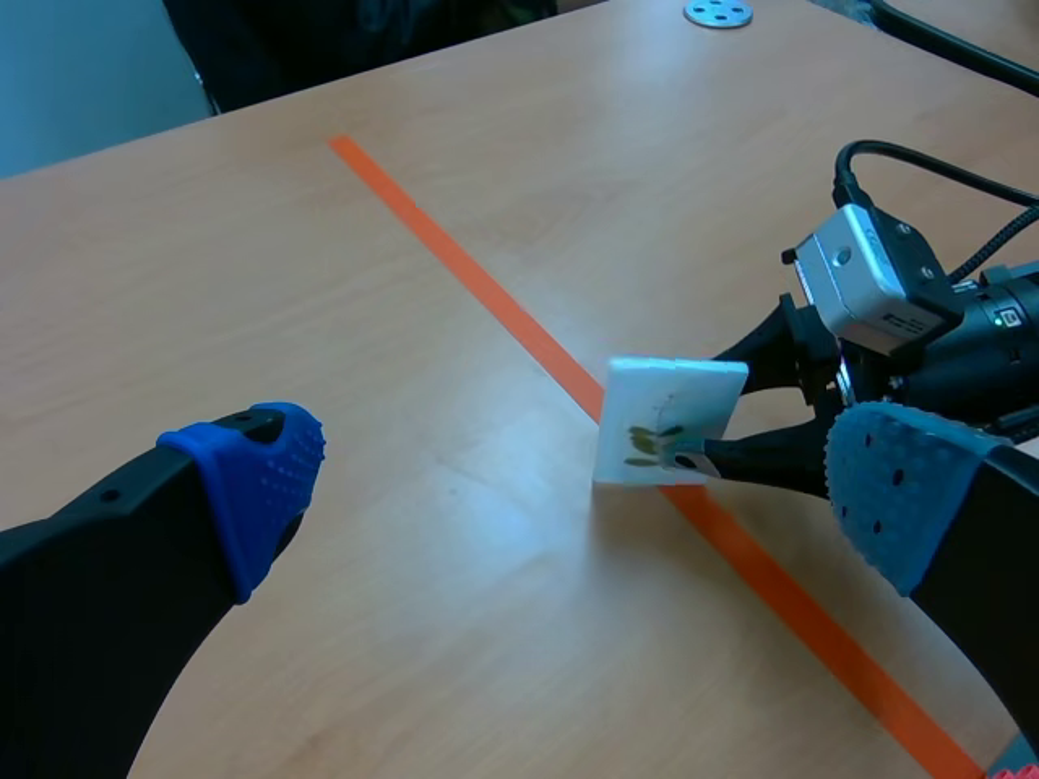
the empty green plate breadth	not found
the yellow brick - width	not found
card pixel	x=666, y=419
